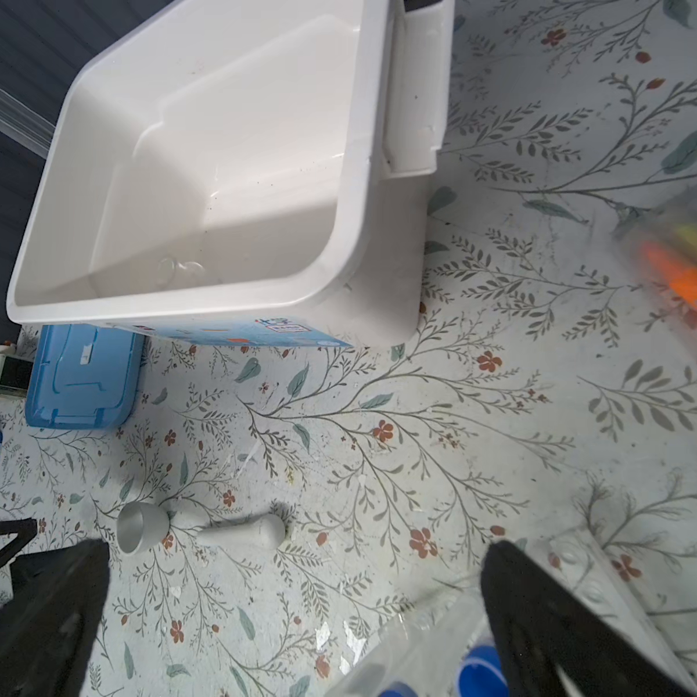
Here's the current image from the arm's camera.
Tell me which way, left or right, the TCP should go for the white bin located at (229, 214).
left
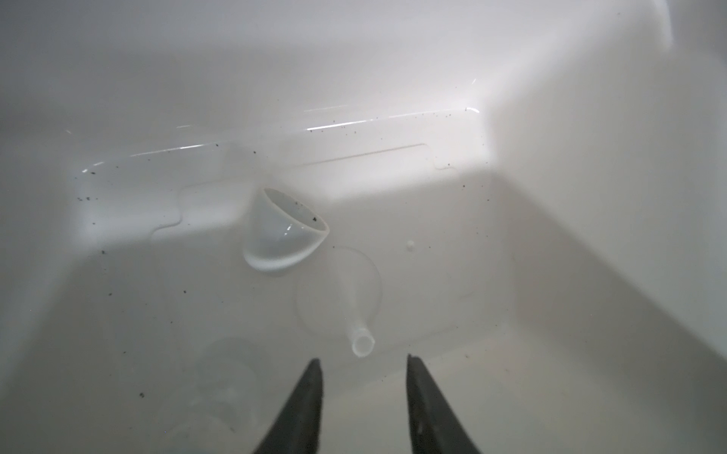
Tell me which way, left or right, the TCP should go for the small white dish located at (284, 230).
left
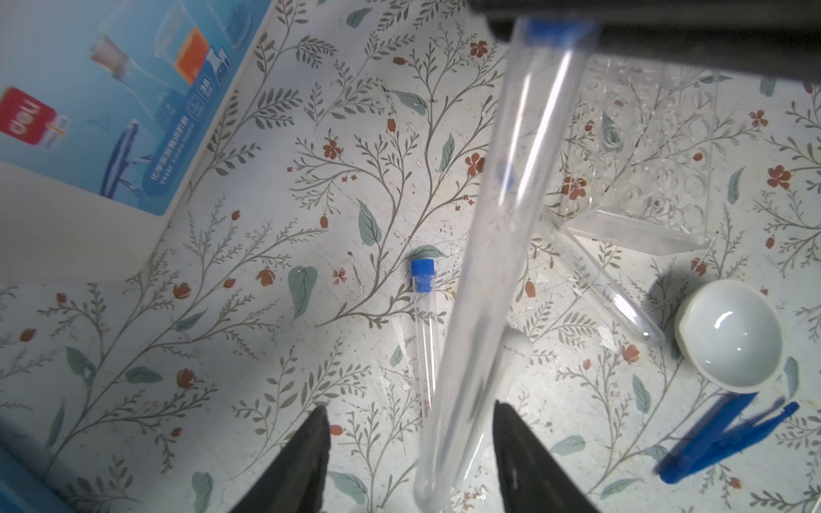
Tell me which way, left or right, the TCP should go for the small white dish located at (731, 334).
right
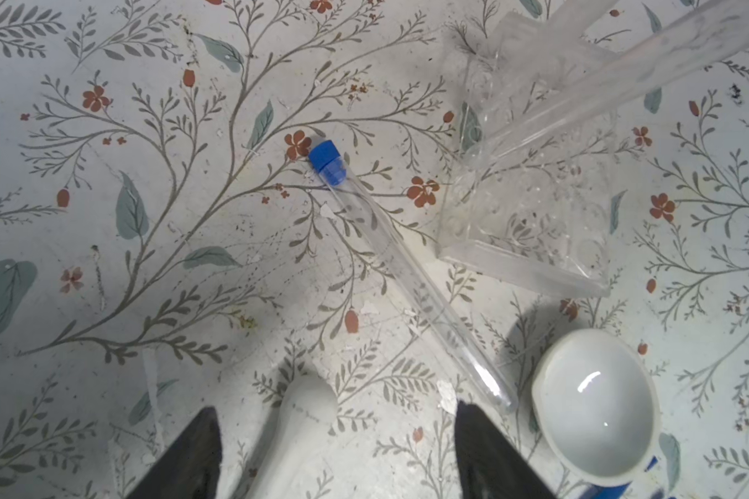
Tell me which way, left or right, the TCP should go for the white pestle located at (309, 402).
left
